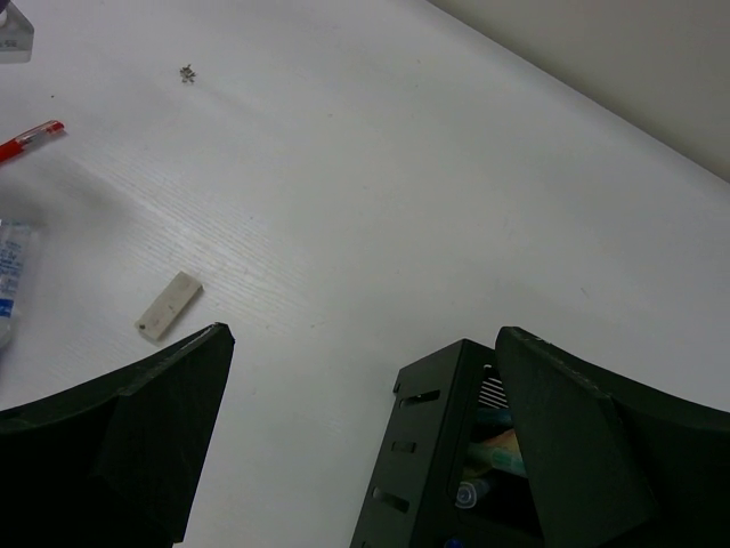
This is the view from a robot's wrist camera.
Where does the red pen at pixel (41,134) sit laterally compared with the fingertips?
Left: 0.271 meters.

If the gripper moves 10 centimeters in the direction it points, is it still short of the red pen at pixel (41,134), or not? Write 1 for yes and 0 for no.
1

